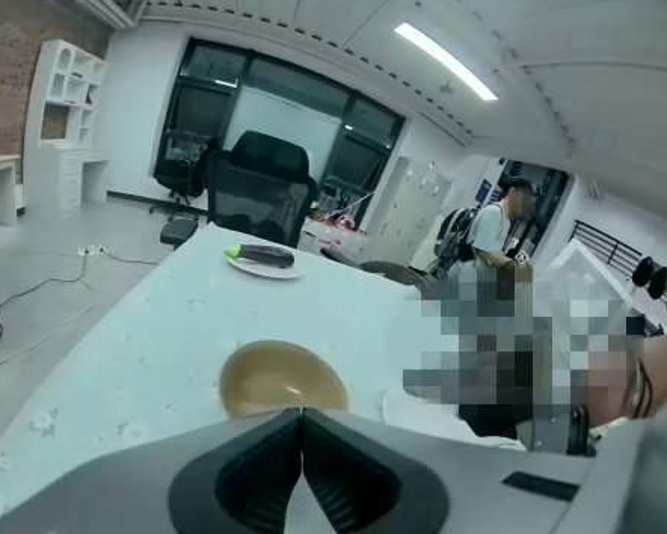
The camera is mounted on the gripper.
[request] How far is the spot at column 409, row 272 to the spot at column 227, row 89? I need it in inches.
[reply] 139.0 inches
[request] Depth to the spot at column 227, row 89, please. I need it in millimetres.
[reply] 2722 millimetres
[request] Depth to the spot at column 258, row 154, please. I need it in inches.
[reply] 35.5 inches
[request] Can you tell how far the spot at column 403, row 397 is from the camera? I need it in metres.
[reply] 0.277 metres
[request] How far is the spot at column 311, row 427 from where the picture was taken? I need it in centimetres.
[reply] 8.4 centimetres
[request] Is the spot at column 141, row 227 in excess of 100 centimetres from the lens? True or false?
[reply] True
